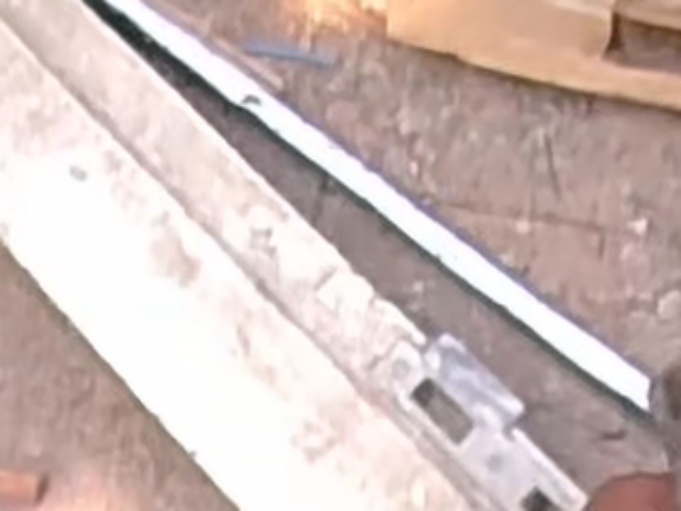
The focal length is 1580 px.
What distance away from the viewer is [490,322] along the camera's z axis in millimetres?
831

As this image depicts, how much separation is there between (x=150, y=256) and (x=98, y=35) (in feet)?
0.42

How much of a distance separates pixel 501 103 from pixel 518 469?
23.7cm

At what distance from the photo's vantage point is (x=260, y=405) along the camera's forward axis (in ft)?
2.42

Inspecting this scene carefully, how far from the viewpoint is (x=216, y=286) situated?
0.76m

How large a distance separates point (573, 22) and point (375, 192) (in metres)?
0.14

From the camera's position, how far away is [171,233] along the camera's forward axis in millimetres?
773

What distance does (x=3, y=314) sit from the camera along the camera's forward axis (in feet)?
2.73

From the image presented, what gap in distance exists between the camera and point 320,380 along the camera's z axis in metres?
0.74

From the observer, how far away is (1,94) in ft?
2.65

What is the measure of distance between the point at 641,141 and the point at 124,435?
32.0 cm

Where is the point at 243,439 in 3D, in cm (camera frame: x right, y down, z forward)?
(-4.5, 8.5, 73.7)

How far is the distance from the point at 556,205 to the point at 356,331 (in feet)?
0.53

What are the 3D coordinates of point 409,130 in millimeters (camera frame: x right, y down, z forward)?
(38, -69, 874)

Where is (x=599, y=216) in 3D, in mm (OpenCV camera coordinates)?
(136, -21, 855)

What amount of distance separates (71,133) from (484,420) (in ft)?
0.82

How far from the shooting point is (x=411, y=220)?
840 millimetres

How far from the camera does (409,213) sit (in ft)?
2.77
